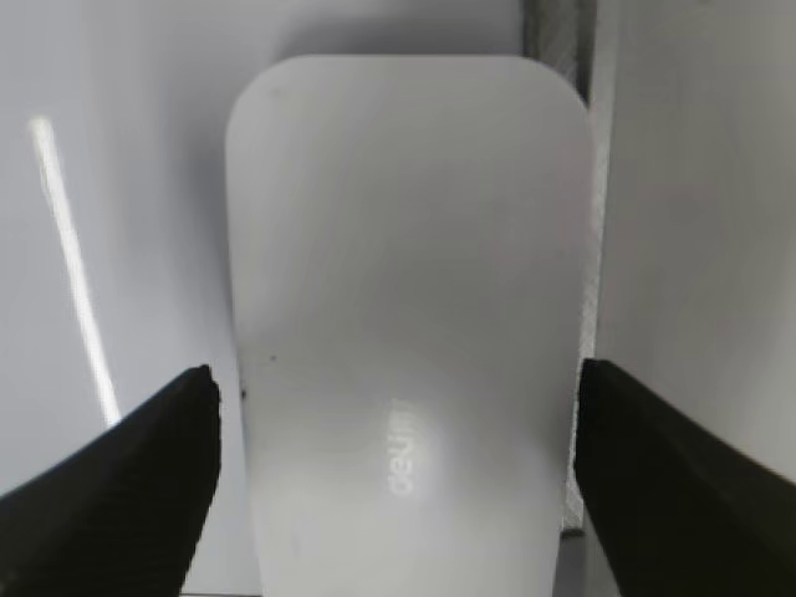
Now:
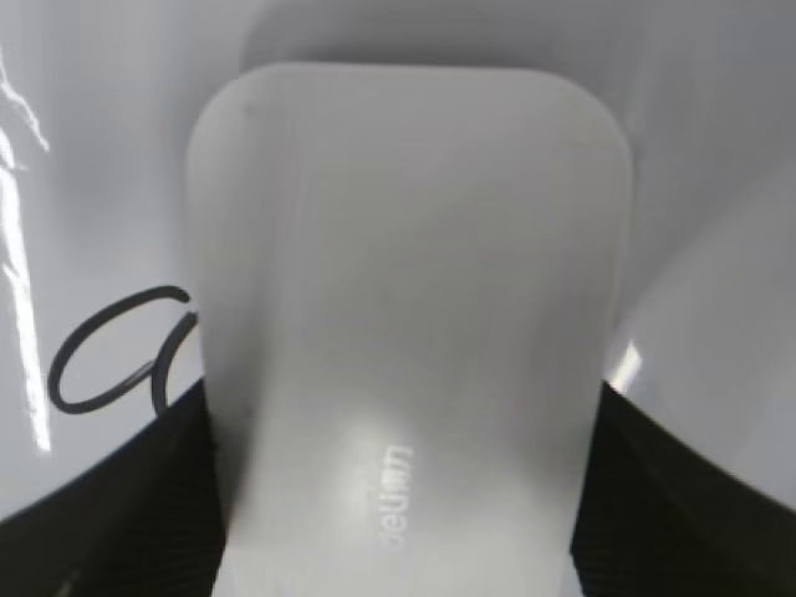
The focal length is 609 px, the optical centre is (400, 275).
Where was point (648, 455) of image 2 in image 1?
on the gripper
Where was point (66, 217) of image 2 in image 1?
out of view
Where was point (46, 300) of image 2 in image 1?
out of view
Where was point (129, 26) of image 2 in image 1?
out of view
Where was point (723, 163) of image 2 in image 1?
out of view
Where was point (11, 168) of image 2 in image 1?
out of view
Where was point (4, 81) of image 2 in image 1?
out of view
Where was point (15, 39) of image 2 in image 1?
out of view
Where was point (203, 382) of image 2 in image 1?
on the gripper
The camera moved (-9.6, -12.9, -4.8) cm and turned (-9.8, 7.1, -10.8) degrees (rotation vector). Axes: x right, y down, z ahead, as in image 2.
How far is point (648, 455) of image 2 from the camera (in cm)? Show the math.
Same point in image 1: it moves with the camera, so can't triangulate
Depth by eye ≈ 8.4 cm
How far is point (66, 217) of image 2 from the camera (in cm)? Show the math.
Same point in image 1: out of view, so can't triangulate
Depth by eye ≈ 12.8 cm
